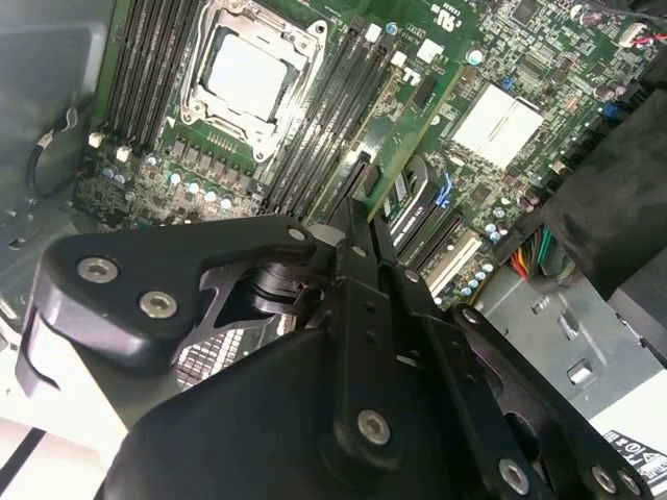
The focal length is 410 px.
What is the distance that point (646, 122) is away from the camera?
9.01 inches

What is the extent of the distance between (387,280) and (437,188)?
0.392 feet

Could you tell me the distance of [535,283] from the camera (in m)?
0.271

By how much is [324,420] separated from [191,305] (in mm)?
32

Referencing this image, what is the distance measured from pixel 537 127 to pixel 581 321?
0.124 m

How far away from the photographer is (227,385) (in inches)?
2.68

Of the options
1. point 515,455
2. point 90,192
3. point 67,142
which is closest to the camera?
point 515,455

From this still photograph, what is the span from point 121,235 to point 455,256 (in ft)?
0.886

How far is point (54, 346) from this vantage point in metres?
0.071

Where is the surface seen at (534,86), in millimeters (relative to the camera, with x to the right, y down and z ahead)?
(129, -102, 262)

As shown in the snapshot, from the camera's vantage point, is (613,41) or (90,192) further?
(90,192)

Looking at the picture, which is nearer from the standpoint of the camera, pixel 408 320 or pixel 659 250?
pixel 408 320

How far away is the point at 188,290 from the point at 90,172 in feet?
0.958

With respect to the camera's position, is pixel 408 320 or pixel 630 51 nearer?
pixel 408 320

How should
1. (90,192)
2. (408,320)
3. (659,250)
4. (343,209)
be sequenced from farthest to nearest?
1. (90,192)
2. (659,250)
3. (343,209)
4. (408,320)

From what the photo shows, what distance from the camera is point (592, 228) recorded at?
0.230 metres

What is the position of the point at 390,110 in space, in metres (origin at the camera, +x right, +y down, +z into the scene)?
(0.039, -0.091, 0.277)

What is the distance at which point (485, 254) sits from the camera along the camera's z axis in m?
0.324

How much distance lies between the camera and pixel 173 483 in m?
0.051

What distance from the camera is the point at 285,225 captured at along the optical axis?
11.8 cm

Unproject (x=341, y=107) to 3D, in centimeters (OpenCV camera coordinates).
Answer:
(0.6, -9.3, 27.6)

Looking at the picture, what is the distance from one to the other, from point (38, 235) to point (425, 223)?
262 mm

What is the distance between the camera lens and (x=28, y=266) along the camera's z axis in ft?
0.805
